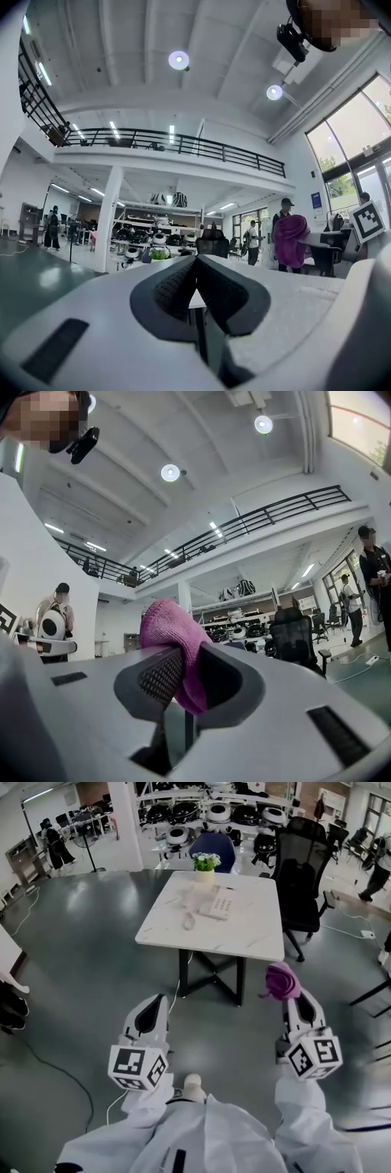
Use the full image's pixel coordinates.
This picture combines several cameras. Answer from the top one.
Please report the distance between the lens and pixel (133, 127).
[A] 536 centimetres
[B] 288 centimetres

[A]

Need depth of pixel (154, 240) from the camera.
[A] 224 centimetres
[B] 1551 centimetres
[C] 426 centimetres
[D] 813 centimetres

[A]

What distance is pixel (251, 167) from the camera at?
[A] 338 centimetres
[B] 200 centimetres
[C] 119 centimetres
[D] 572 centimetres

[A]

